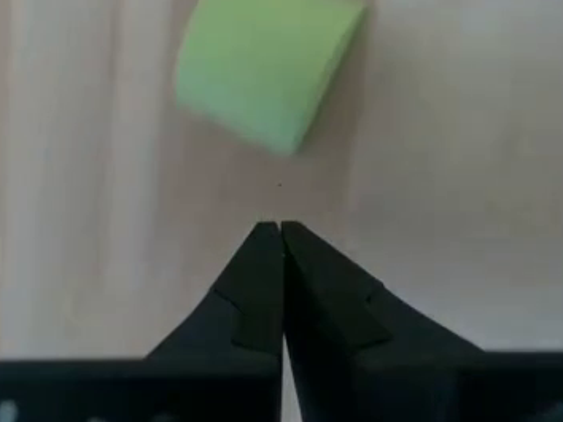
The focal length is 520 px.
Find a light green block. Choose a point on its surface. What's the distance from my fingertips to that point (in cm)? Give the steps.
Where the fingertips would meet: pixel (278, 254), depth ~ 10.9 cm
Light green block: pixel (267, 56), depth ~ 10.2 cm
Forward = object depth - fingertip depth = 10.2 - 10.9 = -0.7 cm
Right of the fingertips ~ -0.3 cm
Down from the fingertips ~ -4.0 cm
Total distance = sqrt(forward**2 + right**2 + down**2) = sqrt((-0.7)**2 + (-0.3)**2 + (-4.0)**2) = 4.1 cm
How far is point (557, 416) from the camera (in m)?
0.03
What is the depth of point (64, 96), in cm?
13.2
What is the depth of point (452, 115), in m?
0.11
